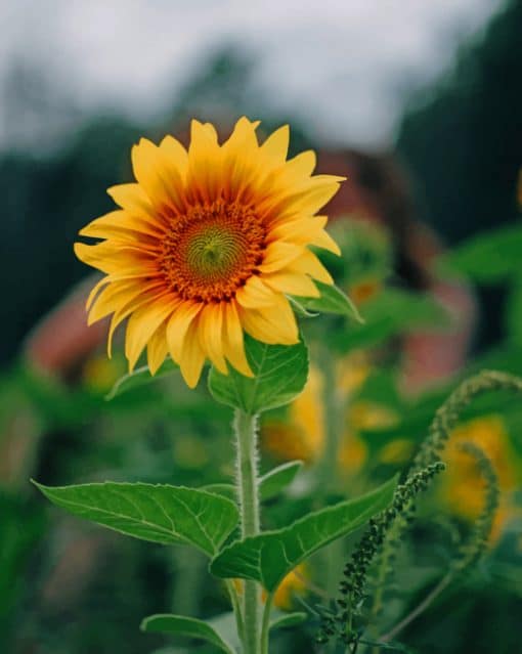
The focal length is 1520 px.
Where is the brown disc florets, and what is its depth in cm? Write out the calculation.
Position in the image: (212, 251)
Edges: (170, 286), (256, 215)
Size in pixels = √((256 - 170)² + (286 - 215)²) = 112 px
True size ≈ 5.5 cm
Distance from the camera = focal length · true size / size in pixels = 1520 · 5.5 / 112 = 74.6 cm
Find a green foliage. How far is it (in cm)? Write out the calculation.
Position in the image: (151, 511)
Edges: (33, 482), (235, 525)
Size in pixels = √((235 - 33)² + (525 - 482)²) = 207 px
True size ≈ 9.4 cm
Distance from the camera = focal length · true size / size in pixels = 1520 · 9.4 / 207 = 69.0 cm
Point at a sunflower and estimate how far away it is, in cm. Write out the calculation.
Position in the image: (210, 247)
Edges: (110, 355), (308, 150)
Size in pixels = √((308 - 110)² + (355 - 150)²) = 285 px
True size ≈ 13.7 cm
Distance from the camera = focal length · true size / size in pixels = 1520 · 13.7 / 285 = 73.1 cm
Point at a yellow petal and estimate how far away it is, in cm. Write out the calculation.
Position in the image: (122, 226)
Edges: (84, 227), (164, 229)
Size in pixels = √((164 - 84)² + (229 - 227)²) = 80 px
True size ≈ 3.9 cm
Distance from the camera = focal length · true size / size in pixels = 1520 · 3.9 / 80 = 74.1 cm
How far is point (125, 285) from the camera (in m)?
0.728
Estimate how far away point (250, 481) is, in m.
0.722
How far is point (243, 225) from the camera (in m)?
0.749
